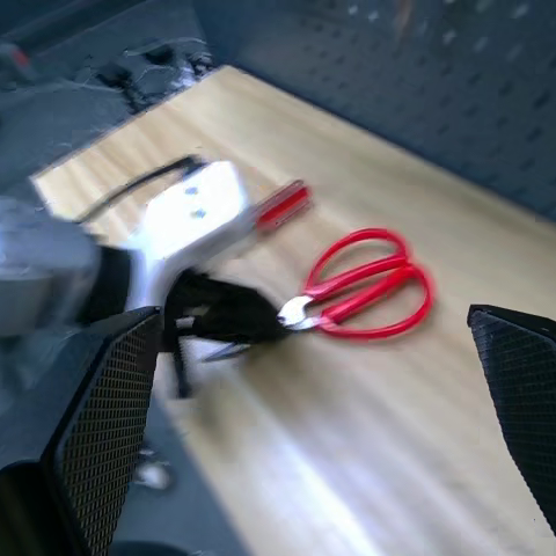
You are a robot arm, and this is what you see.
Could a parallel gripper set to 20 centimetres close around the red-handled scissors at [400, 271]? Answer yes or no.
yes
